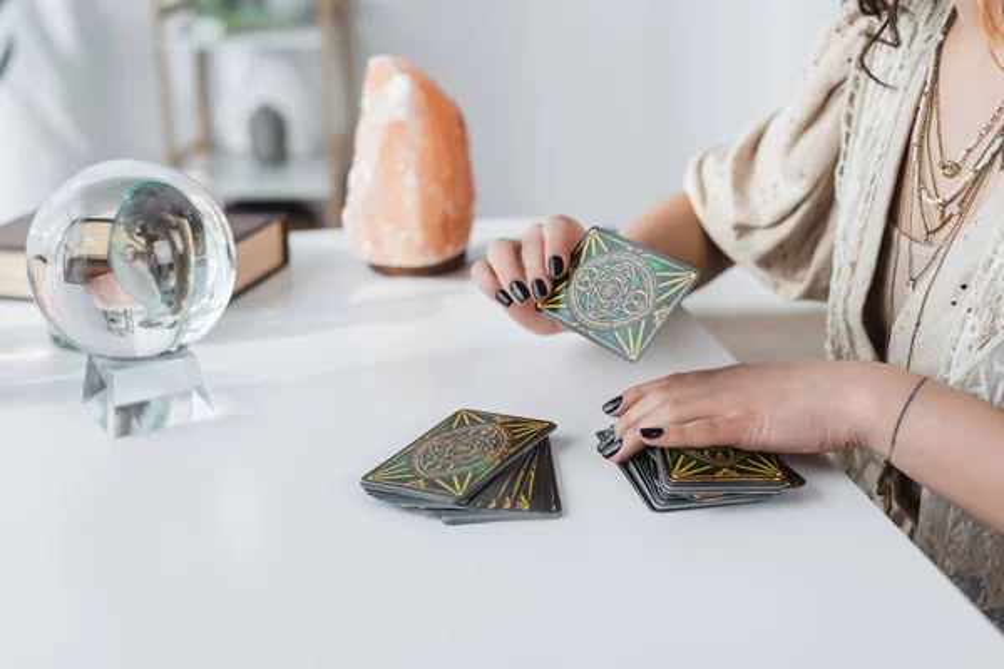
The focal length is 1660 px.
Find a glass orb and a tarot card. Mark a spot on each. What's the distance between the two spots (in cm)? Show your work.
Glass orb: pixel (131, 260), depth ≈ 99.5 cm
Tarot card: pixel (455, 457), depth ≈ 94.0 cm
Difference across the image ≈ 22.7 cm
Depth difference = 99.5 − 94.0 = 5.5 cm
Total distance = √(difference across the image² + depth difference²) = √(22.7² + 5.5²) = 23.4 cm
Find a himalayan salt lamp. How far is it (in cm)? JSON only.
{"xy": [409, 174], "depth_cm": 129.1}
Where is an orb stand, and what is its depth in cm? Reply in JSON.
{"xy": [146, 392], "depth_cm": 101.5}
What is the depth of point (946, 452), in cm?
93.5
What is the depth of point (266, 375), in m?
1.099
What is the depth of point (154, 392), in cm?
101.8
